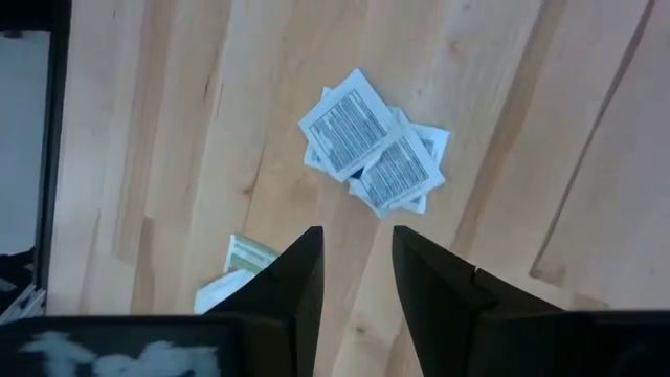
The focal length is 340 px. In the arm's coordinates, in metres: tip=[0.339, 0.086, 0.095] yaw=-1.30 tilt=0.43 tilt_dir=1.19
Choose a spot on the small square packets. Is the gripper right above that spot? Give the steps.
Small square packets: pixel (374, 155)
Going straight down, the gripper lands at: (408, 204)
Gap right in the image ~ -0.020 m
Gap up in the image ~ 0.028 m
Image right, in the arm's axes = (cos(yaw), sin(yaw)) = (cos(-1.30), sin(-1.30)) = (0.267, -0.964)
Image up, in the arm's axes = (-sin(yaw), cos(yaw)) = (0.964, 0.267)
Move = gap right * image right + gap up * image up = -0.020 * (0.267, -0.964) + 0.028 * (0.964, 0.267) = (0.022, 0.027) m
Goal = tip + move = (0.339, 0.086) + (0.022, 0.027) = (0.361, 0.113) m
Length of the move = sqrt(0.022**2 + 0.027**2) = 0.035 m
Lined up (within 0.02 m)? 0.035 >= 0.02, so no
